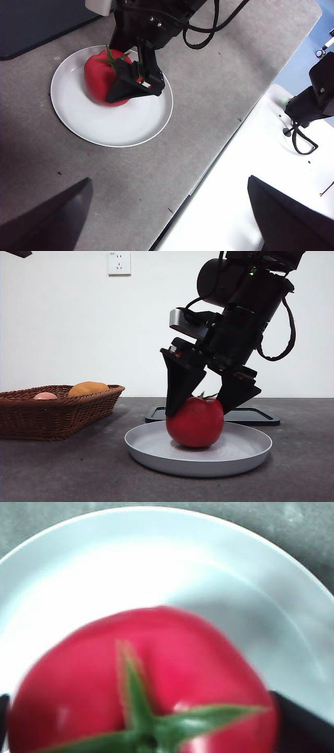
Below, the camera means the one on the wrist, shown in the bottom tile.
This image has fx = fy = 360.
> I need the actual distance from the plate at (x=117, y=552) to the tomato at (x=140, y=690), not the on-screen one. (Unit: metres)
Approx. 0.085 m
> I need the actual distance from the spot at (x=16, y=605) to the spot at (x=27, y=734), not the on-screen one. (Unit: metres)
Approx. 0.087 m
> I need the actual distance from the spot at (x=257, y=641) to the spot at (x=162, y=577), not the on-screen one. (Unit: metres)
Approx. 0.048 m
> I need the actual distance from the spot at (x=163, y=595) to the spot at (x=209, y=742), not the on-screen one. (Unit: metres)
Approx. 0.079 m
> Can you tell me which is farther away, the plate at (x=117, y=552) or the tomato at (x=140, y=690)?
The plate
